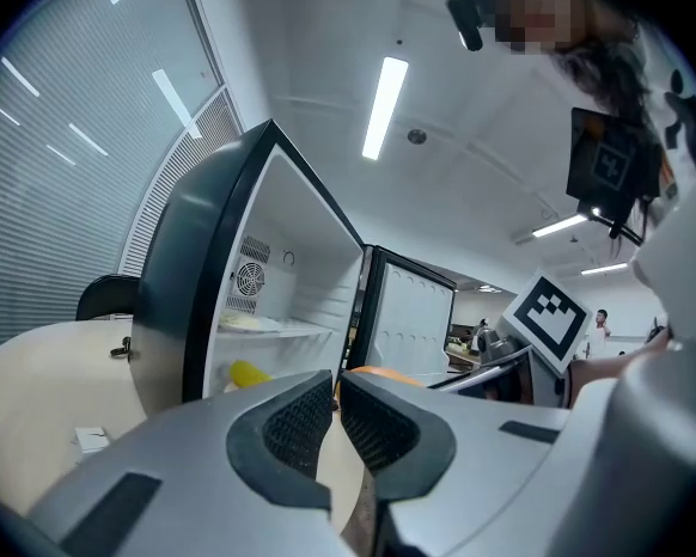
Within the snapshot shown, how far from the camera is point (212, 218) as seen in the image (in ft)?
0.472

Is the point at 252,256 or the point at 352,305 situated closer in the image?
the point at 252,256

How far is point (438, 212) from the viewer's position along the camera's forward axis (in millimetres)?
2957

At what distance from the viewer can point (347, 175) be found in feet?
9.317

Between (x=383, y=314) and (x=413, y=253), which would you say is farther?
(x=413, y=253)

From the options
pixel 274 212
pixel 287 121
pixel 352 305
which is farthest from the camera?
pixel 287 121

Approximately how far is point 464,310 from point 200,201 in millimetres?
5262

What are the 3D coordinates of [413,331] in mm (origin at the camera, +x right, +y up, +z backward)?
(210, -170, -554)

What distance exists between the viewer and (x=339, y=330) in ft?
1.562

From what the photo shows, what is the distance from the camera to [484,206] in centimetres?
298.8

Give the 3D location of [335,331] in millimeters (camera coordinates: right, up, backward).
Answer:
(-33, -145, -478)

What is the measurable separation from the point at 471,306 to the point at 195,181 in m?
5.349

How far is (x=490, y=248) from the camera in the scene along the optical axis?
306.8cm

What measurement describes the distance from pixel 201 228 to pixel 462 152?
127.97 inches

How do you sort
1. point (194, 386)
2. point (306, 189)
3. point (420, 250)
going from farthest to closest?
point (420, 250)
point (306, 189)
point (194, 386)

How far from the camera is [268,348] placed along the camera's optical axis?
1.559 ft

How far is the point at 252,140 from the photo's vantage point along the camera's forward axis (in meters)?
0.157

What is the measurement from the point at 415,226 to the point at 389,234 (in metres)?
0.500

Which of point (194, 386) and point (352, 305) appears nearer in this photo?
point (194, 386)

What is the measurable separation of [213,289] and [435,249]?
3243mm

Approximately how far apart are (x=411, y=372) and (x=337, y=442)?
1.089 ft

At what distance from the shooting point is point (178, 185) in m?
0.259

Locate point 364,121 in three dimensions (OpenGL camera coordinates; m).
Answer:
(0.252, 2.134, -2.000)
